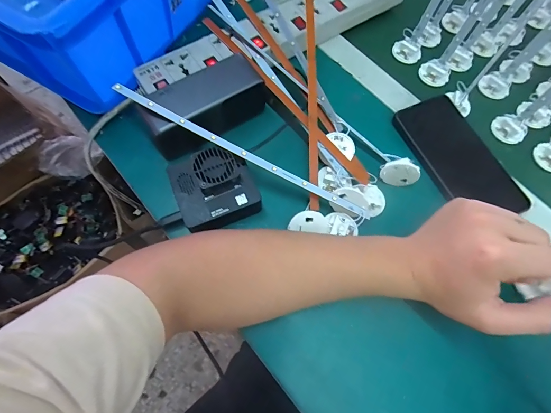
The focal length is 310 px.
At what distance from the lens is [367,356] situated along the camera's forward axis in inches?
10.87

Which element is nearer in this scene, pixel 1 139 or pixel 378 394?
pixel 378 394

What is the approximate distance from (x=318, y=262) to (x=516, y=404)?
0.209 m

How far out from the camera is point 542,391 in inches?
10.29

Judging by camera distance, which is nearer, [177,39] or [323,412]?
[323,412]

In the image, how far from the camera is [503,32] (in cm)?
44.8

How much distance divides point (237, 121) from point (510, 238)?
0.279 m

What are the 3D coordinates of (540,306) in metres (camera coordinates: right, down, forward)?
(0.184, 0.069, 0.214)

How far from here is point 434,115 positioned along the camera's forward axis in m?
0.376

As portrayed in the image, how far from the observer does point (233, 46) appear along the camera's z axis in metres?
0.360

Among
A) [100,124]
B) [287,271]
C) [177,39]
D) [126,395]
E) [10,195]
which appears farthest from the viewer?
[10,195]

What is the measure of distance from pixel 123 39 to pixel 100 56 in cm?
3.2

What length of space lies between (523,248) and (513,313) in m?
0.048

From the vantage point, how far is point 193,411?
1.525 feet

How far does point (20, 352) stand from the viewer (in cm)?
15.6

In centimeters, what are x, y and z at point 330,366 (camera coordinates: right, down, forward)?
(5.0, 14.5, 27.9)

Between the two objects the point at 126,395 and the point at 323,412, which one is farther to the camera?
the point at 323,412

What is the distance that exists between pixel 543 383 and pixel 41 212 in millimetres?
1062

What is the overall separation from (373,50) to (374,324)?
355mm

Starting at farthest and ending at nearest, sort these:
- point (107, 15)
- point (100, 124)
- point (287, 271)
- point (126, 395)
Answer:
point (100, 124) > point (107, 15) > point (287, 271) > point (126, 395)

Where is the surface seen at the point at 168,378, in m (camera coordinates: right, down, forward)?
(-0.324, 0.520, 0.930)

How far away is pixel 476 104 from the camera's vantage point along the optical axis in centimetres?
40.4

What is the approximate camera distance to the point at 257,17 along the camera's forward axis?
0.378 m
